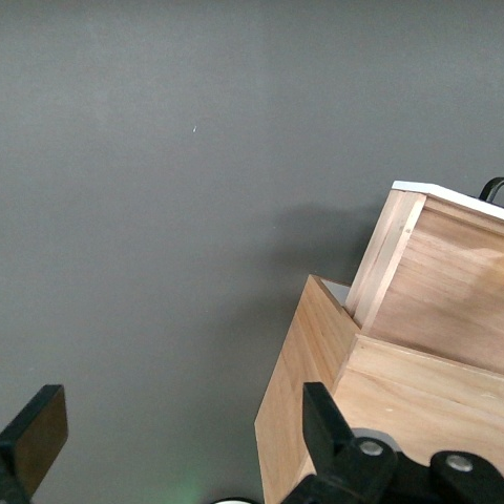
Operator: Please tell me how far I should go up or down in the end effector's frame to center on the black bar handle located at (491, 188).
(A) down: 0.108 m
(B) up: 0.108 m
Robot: B
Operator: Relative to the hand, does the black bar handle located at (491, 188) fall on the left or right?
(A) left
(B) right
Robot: B
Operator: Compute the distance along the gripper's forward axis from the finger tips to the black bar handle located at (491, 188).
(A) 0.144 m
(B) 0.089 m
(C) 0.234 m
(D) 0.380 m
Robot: C
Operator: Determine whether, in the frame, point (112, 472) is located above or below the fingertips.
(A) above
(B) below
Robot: B
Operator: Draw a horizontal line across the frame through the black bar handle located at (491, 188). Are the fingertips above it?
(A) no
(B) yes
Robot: A
